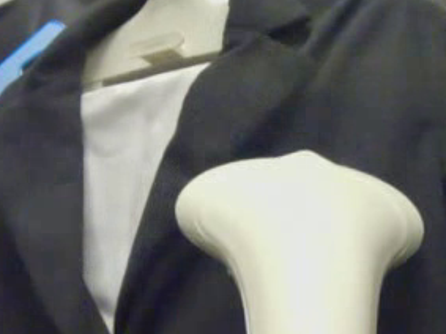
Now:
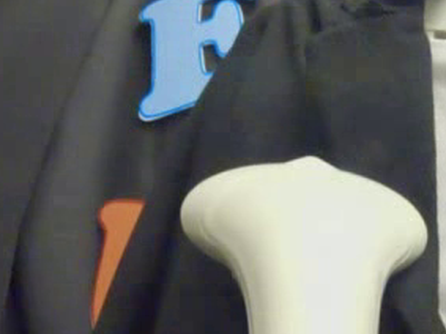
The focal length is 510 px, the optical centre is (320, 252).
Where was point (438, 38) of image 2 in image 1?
[97, 89]
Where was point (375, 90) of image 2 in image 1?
[36, 159]
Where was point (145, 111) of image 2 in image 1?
hidden
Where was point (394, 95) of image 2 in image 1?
[48, 162]
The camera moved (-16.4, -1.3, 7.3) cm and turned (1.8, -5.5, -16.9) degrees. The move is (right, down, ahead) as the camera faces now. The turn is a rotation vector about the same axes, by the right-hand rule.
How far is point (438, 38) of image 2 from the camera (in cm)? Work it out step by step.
Same point in image 1: (97, 89)
Lens distortion: too large to triangulate
Estimated depth: about 28.3 cm
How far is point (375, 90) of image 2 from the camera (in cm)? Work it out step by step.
Same point in image 1: (36, 159)
Lens distortion: too large to triangulate
Estimated depth: about 24.7 cm
